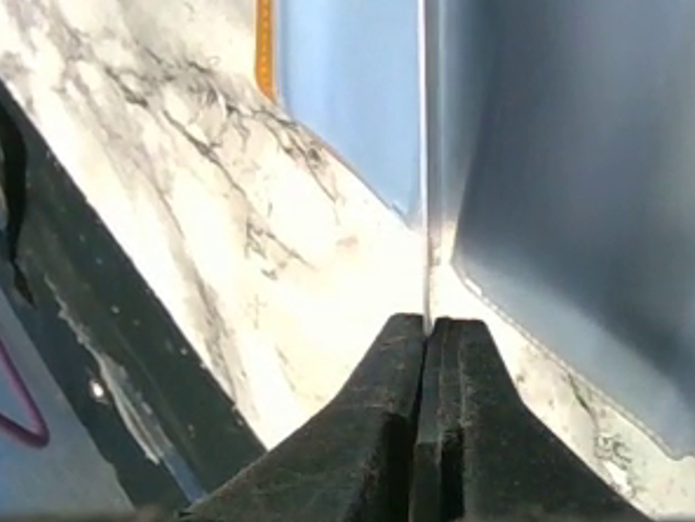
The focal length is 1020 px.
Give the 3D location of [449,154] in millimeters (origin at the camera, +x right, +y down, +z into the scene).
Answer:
(18, -18, 175)

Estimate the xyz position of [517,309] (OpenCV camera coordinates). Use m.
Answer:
(0.030, 0.008, 0.176)

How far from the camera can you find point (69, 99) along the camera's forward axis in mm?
372

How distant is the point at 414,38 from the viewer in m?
0.172

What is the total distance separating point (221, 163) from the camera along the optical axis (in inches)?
11.19

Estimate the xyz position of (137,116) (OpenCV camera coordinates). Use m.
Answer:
(-0.064, -0.045, 0.324)

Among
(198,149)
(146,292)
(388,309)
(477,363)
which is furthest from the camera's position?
(146,292)

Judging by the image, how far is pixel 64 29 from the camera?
0.356 metres

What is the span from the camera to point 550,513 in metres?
0.077

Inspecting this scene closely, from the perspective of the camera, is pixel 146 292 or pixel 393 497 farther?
pixel 146 292

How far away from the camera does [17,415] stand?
1.885ft

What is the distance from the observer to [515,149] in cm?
16.5

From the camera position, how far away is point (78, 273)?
42.7cm

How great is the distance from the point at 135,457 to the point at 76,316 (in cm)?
6.3

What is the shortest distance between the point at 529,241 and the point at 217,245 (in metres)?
0.151

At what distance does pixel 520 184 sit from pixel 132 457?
0.293 metres

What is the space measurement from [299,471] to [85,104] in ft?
0.963

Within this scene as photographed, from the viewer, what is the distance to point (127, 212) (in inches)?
14.03

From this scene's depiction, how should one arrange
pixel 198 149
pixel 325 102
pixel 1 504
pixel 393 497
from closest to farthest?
pixel 393 497, pixel 325 102, pixel 198 149, pixel 1 504

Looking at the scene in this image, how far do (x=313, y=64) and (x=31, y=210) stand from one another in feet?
0.907

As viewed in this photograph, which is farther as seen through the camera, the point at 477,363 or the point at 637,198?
the point at 637,198

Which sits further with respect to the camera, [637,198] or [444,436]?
[637,198]
